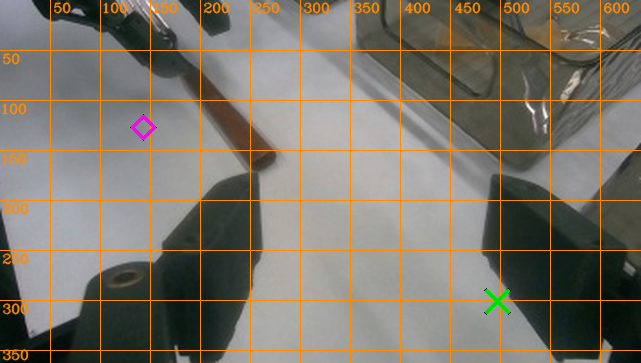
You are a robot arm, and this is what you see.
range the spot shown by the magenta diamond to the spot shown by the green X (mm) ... 230
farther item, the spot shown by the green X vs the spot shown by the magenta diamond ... spot shown by the magenta diamond
